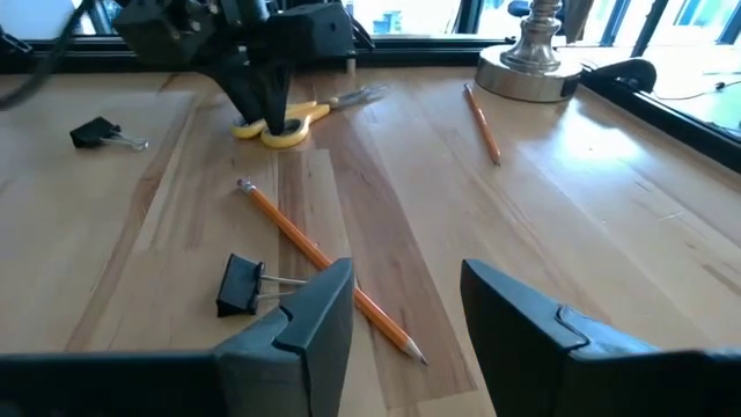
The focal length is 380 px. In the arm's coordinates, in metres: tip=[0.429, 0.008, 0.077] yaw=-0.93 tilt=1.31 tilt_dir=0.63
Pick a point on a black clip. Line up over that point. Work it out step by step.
Black clip: at (98, 132)
Spot straight below the gripper: (394, 412)
Error right in the image: about -0.245 m
Error up in the image: about 0.217 m
Image right, in the arm's axes = (cos(yaw), sin(yaw)) = (cos(-0.93), sin(-0.93)) = (0.598, -0.802)
Image up, in the arm's axes = (-sin(yaw), cos(yaw)) = (0.802, 0.598)
Move = error right * image right + error up * image up = -0.245 * (0.598, -0.802) + 0.217 * (0.802, 0.598) = (0.028, 0.326) m
Target = tip + move = (0.429, 0.008) + (0.028, 0.326) = (0.457, 0.334) m
Distance to move = sqrt(0.028^2 + 0.326^2) = 0.327 m
Lined up before the move (within 0.02 m)? 0.327 >= 0.02, so no
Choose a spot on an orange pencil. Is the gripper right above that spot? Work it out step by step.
Orange pencil: at (372, 311)
Spot straight below the gripper: (394, 412)
Error right in the image: about -0.009 m
Error up in the image: about 0.049 m
Image right, in the arm's axes = (cos(yaw), sin(yaw)) = (cos(-0.93), sin(-0.93)) = (0.598, -0.802)
Image up, in the arm's axes = (-sin(yaw), cos(yaw)) = (0.802, 0.598)
Move = error right * image right + error up * image up = -0.009 * (0.598, -0.802) + 0.049 * (0.802, 0.598) = (0.034, 0.037) m
Target = tip + move = (0.429, 0.008) + (0.034, 0.037) = (0.463, 0.045) m
Distance to move = sqrt(0.034^2 + 0.037^2) = 0.050 m
Lined up (within 0.02 m)? 0.050 >= 0.02, so no
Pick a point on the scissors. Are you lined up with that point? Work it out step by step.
Scissors: at (307, 111)
Spot straight below the gripper: (394, 412)
Error right in the image: about -0.076 m
Error up in the image: about 0.279 m
Image right, in the arm's axes = (cos(yaw), sin(yaw)) = (cos(-0.93), sin(-0.93)) = (0.598, -0.802)
Image up, in the arm's axes = (-sin(yaw), cos(yaw)) = (0.802, 0.598)
Move = error right * image right + error up * image up = -0.076 * (0.598, -0.802) + 0.279 * (0.802, 0.598) = (0.178, 0.228) m
Target = tip + move = (0.429, 0.008) + (0.178, 0.228) = (0.607, 0.236) m
Distance to move = sqrt(0.178^2 + 0.228^2) = 0.289 m
Lined up (within 0.02 m)? 0.289 >= 0.02, so no
